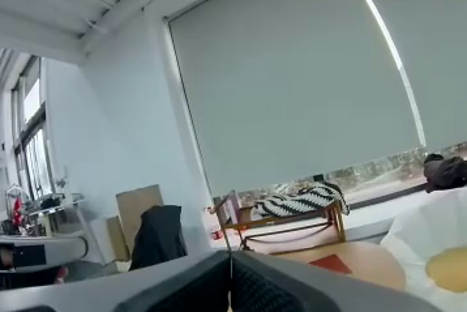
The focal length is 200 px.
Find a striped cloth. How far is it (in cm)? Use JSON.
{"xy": [318, 195], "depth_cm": 94.9}
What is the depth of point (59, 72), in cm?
225.6
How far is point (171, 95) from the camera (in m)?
1.58
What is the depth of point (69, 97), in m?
2.15
